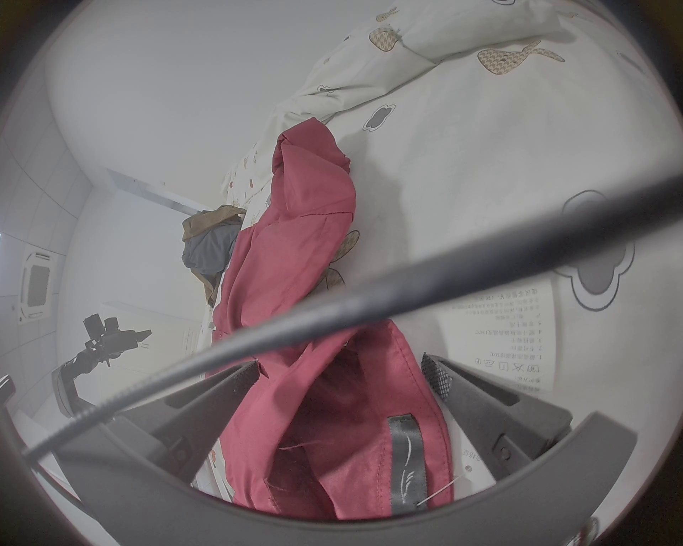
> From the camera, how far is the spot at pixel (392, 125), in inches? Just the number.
5.8
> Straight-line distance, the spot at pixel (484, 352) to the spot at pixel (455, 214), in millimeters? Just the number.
67
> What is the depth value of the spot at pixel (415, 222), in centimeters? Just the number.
10.3
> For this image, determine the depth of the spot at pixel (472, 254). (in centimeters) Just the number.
7.2
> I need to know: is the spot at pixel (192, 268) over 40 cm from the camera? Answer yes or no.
yes
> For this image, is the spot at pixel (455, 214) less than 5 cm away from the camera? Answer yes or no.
no
